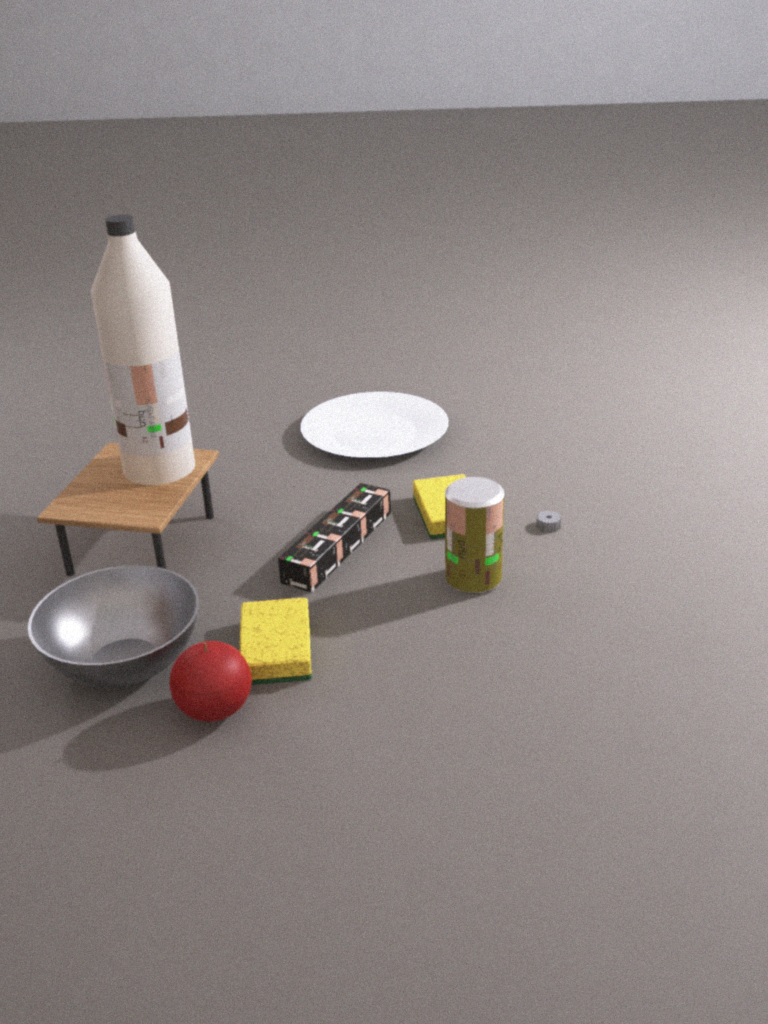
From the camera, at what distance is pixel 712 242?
2.34 metres

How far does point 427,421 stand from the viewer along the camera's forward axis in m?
1.60

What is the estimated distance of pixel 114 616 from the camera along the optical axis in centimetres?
118.6

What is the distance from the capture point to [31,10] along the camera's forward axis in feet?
11.95

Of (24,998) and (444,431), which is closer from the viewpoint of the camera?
(24,998)

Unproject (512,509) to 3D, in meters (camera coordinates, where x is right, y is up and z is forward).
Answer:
(0.167, 0.003, 1.391)

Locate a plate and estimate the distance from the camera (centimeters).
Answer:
[374, 424], 161.1 centimeters

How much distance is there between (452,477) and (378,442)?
0.18 m

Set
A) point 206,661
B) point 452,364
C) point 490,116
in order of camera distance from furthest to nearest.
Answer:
point 490,116 > point 452,364 > point 206,661

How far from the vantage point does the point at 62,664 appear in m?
1.05

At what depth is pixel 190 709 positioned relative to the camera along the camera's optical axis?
3.367ft

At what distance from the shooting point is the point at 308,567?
4.025 feet

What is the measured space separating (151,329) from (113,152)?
7.859ft

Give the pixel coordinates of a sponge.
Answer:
(276, 640)

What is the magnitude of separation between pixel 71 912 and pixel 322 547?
516 mm

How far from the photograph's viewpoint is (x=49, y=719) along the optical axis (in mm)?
1071

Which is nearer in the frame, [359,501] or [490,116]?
[359,501]

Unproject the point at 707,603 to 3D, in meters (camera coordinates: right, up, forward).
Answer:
(0.363, -0.103, 1.200)

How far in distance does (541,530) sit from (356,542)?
23.3 centimetres
